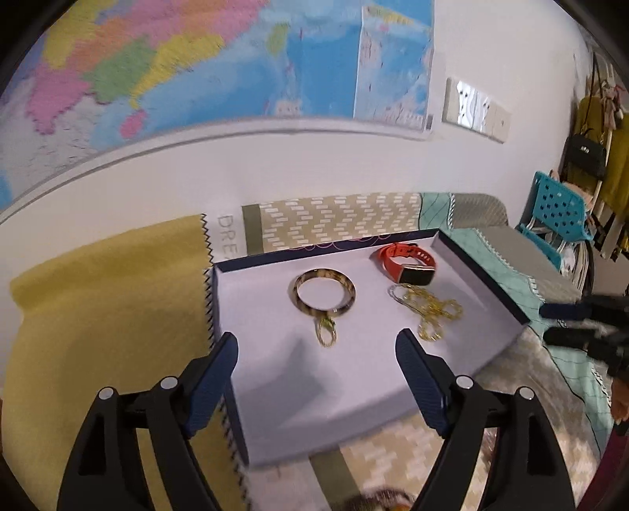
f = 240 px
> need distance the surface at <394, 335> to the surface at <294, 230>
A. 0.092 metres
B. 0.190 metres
B.
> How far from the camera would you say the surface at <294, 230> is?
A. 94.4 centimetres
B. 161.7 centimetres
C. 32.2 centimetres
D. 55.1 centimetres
C.
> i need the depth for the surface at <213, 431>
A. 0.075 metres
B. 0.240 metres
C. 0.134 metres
C.
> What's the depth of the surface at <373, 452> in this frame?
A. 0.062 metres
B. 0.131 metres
B.
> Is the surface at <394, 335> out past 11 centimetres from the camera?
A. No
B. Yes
B.
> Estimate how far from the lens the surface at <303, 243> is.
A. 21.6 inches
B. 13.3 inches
B.
